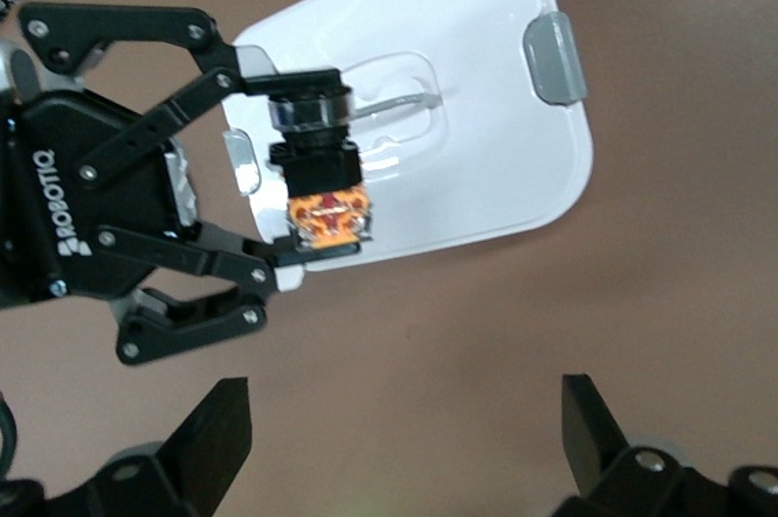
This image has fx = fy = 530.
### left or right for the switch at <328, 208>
left

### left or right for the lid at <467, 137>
right

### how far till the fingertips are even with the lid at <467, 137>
10.6 in

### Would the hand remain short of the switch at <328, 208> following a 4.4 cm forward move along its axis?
yes

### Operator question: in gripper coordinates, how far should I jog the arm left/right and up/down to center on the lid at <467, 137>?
1.4 in right, 2.9 in up

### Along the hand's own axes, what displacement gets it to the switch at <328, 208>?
1.4 in left, 1.8 in up, 2.6 in forward

